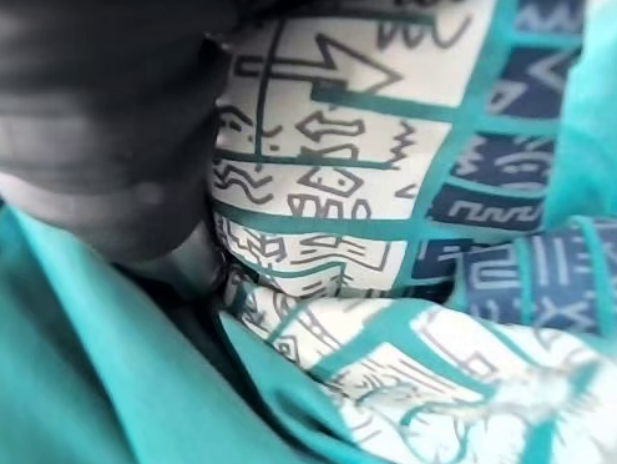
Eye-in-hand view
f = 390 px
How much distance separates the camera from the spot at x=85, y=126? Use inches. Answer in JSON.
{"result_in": 2.3}
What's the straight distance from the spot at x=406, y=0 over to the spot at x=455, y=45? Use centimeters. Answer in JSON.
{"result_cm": 1.4}
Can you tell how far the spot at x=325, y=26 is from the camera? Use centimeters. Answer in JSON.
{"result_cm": 8.5}
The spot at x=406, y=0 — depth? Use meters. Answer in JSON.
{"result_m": 0.082}
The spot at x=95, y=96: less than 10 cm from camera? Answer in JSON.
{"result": true}
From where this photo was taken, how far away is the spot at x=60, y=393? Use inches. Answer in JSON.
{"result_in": 2.9}
